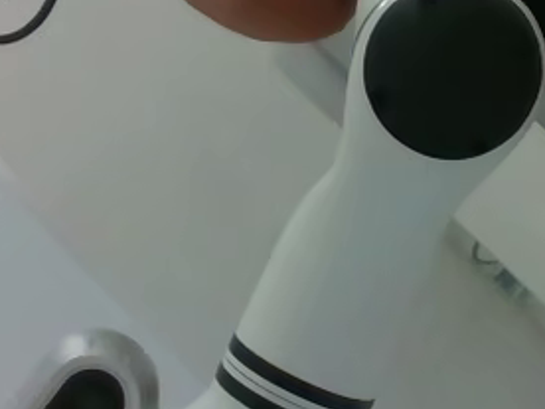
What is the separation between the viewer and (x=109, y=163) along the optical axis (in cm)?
189.8

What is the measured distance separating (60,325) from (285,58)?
4.510 ft

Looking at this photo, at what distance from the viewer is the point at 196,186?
191.9 cm

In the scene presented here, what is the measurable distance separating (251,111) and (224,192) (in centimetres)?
15.4

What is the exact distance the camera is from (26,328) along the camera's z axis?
2.344 ft

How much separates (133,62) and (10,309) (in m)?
1.282

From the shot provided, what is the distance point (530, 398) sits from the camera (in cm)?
192.1

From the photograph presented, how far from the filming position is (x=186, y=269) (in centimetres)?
186.7

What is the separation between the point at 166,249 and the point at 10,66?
378 mm

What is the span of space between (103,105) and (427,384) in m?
0.676

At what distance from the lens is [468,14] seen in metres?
0.417

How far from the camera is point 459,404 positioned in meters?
1.878

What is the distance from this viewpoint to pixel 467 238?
1.982 metres

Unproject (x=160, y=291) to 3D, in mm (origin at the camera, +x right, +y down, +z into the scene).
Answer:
(-171, 134, 1846)

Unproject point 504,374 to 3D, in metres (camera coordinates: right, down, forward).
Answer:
(0.374, 0.275, 1.922)

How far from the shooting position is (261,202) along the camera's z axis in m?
1.938

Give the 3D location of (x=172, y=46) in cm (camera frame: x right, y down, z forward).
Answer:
(-16.3, -26.0, 199.0)
